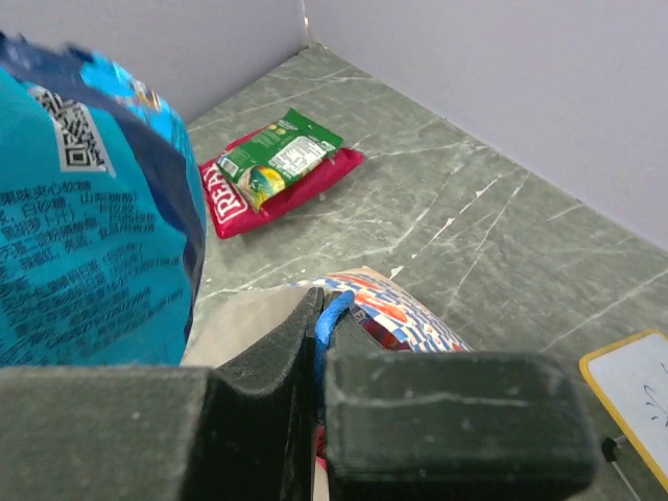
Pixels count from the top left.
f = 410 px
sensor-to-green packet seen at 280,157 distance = 62.3 cm
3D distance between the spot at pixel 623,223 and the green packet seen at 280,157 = 52.3 cm
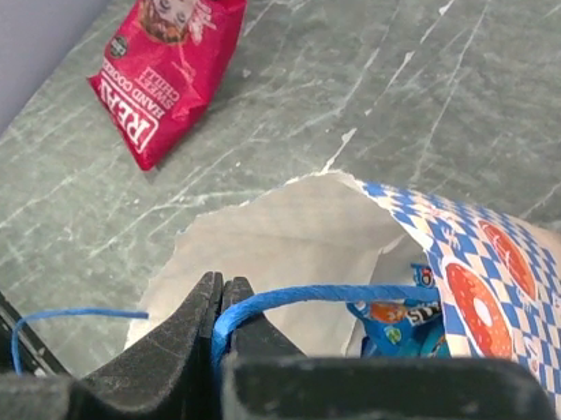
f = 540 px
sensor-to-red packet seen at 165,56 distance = 67.6 cm
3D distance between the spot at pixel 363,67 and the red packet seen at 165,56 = 24.7 cm
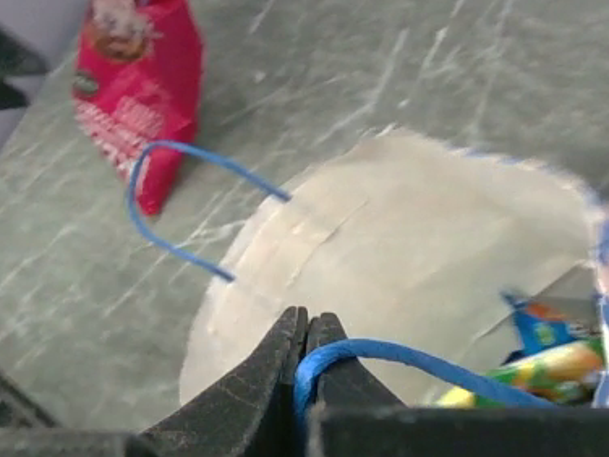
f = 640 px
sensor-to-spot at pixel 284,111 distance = 69.2 cm
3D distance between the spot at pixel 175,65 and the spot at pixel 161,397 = 33.2 cm
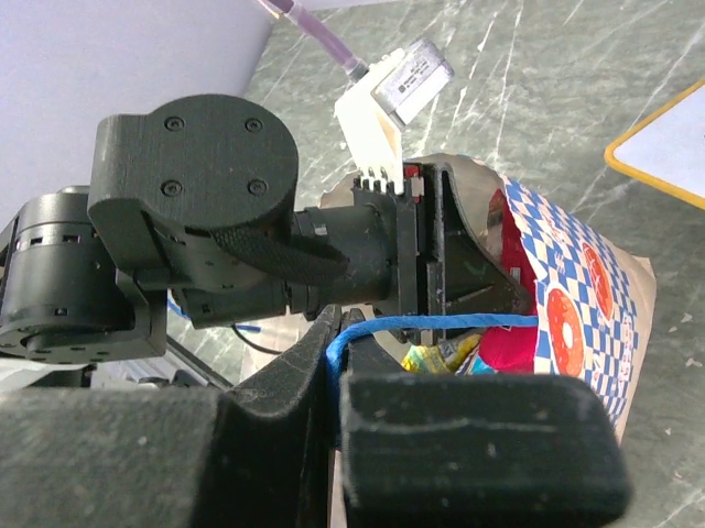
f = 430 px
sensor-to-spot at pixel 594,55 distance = 52.2 cm
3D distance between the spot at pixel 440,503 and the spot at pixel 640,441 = 47.3 cm
